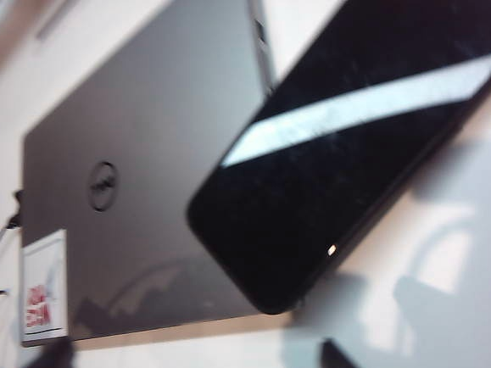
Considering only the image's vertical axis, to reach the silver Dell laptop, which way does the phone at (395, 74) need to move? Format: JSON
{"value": "down"}

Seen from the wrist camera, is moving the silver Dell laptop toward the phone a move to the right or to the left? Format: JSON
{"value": "right"}

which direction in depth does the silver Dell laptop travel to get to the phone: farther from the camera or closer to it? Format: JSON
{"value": "closer"}

